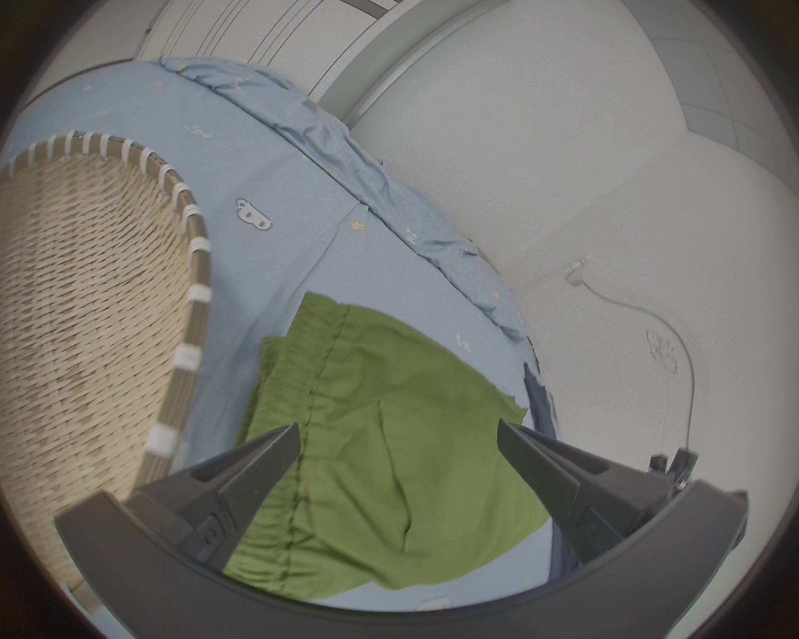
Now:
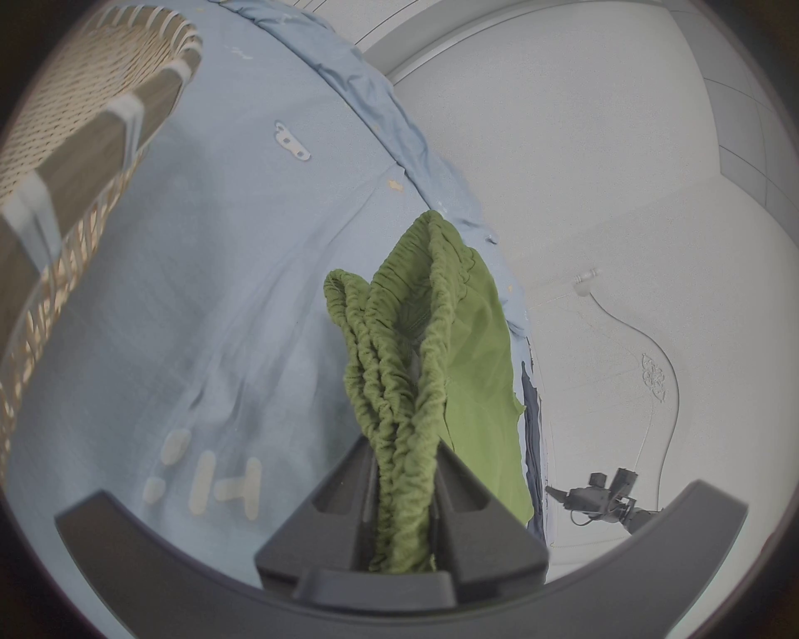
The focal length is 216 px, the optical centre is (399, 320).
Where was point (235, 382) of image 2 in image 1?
[224, 411]
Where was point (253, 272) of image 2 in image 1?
[231, 332]
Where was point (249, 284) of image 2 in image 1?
[229, 342]
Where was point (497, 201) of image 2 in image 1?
[475, 211]
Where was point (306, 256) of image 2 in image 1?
[271, 312]
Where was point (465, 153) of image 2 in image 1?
[436, 172]
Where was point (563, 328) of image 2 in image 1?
[563, 321]
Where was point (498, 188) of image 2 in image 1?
[474, 199]
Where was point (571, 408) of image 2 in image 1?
[584, 399]
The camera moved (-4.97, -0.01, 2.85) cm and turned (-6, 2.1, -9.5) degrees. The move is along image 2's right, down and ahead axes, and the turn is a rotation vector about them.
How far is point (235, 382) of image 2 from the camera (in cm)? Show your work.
Match in image 1: (224, 411)
Lens distortion: too large to triangulate
Estimated depth ≈ 7.9 cm
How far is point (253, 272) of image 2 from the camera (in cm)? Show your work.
Match in image 1: (231, 332)
Lens distortion: too large to triangulate
Estimated depth ≈ 10.2 cm
